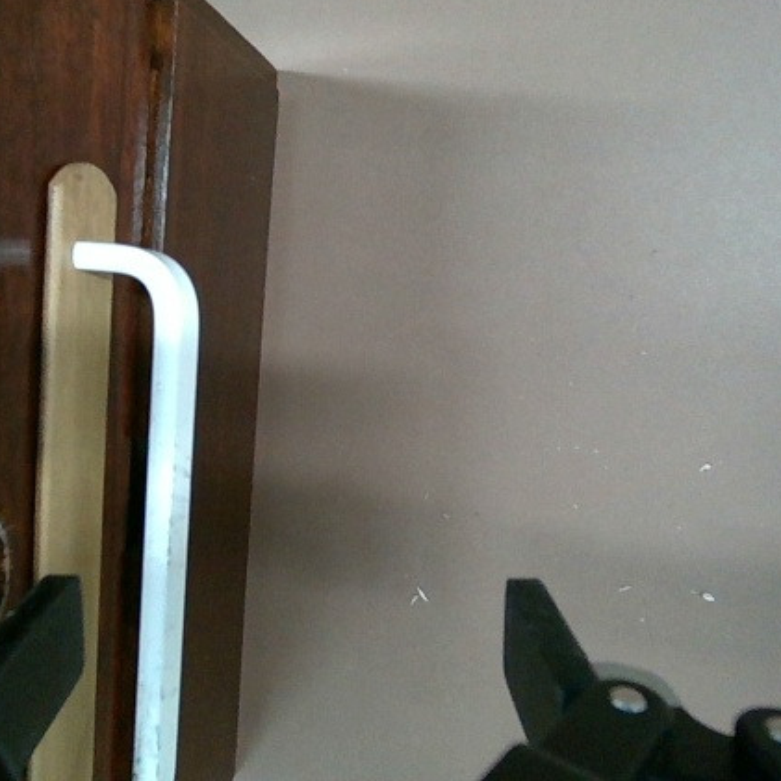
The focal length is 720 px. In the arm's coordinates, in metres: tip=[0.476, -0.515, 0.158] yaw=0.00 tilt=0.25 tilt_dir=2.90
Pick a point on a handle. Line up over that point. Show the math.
Handle: at (169, 284)
Spot straight below the gripper: (406, 468)
Offset right in the image ≈ -0.035 m
Offset up in the image ≈ 0.077 m
Image right, in the arm's axes = (cos(yaw), sin(yaw)) = (cos(0.00), sin(0.00)) = (1.000, 0.000)
Image up, in the arm's axes = (-sin(yaw), cos(yaw)) = (0.000, 1.000)
Move = offset right · image right + offset up · image up = -0.035 · (1.000, 0.000) + 0.077 · (0.000, 1.000) = (-0.035, 0.077) m
Target = tip + move = (0.476, -0.515) + (-0.035, 0.077) = (0.441, -0.438) m
Distance to move = √((-0.035)² + 0.077²) = 0.085 m
Lined up already (within 0.02 m)? 0.085 ≥ 0.02, so no
